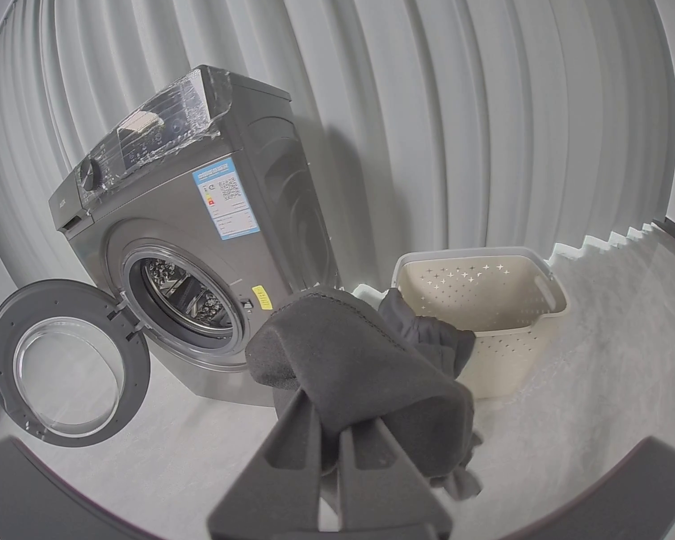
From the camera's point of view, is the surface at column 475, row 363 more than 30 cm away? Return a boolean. true
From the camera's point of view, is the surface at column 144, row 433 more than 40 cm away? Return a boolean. true
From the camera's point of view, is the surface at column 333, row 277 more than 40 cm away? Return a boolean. true
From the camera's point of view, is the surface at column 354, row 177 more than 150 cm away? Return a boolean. false
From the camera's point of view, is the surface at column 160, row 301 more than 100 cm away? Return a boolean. false
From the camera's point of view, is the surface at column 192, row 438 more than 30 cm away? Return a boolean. true
